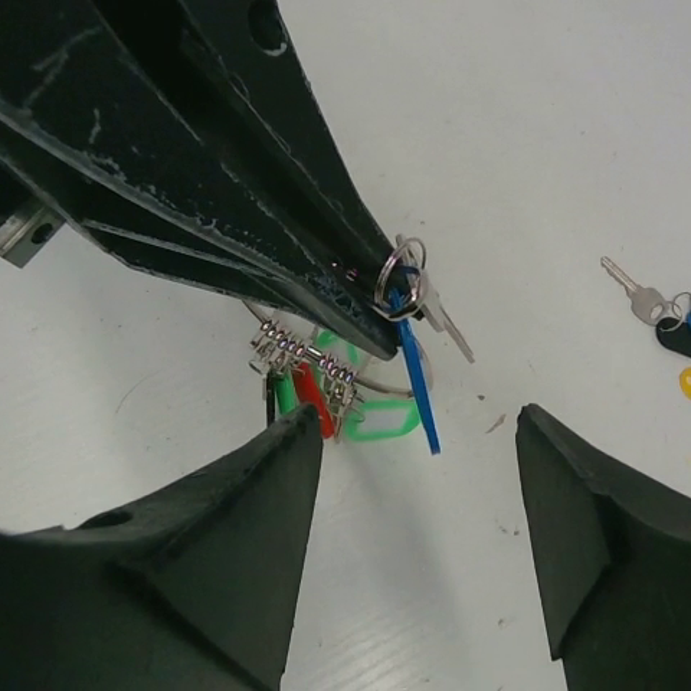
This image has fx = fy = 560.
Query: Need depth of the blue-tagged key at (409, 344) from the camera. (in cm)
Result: 15.0
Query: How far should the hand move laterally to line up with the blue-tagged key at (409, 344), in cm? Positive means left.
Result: 0.3
